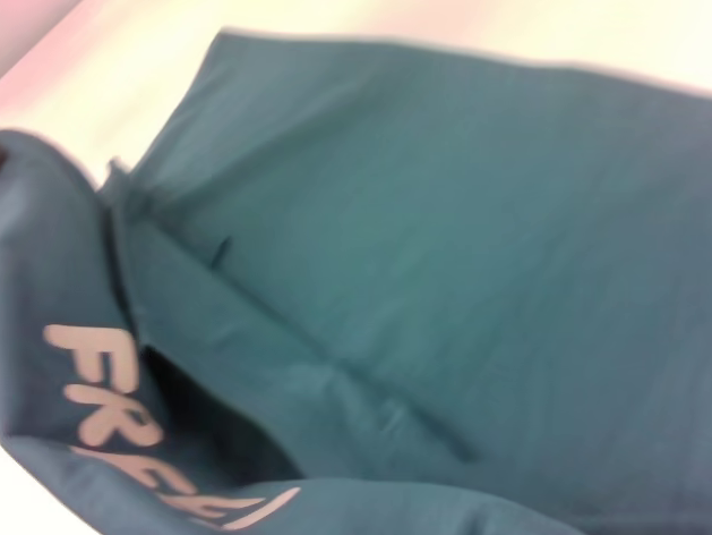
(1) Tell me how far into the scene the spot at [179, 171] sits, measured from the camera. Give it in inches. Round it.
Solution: 21 in
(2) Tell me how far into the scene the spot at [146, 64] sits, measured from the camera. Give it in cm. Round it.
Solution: 65 cm
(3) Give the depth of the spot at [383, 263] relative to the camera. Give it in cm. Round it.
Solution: 41 cm
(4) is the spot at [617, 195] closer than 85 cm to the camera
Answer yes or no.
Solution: yes
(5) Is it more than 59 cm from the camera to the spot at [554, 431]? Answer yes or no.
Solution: no
